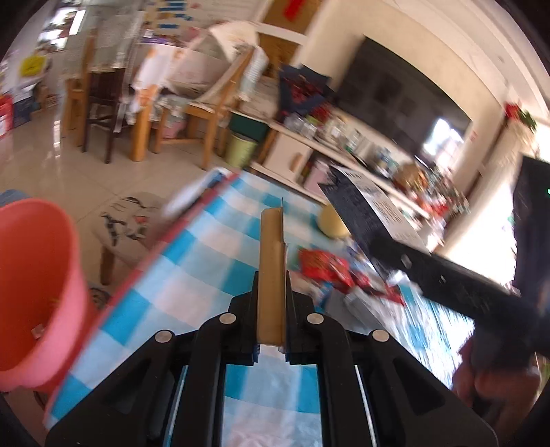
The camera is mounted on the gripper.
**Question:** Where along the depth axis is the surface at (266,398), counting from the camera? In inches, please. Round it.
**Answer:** approximately 6 in

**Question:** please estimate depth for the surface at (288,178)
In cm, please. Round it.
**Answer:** approximately 151 cm

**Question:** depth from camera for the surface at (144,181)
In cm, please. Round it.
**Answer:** approximately 103 cm

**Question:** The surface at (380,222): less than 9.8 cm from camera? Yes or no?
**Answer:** no

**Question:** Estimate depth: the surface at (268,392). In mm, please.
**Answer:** approximately 152 mm

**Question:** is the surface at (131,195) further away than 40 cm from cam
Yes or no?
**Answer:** yes

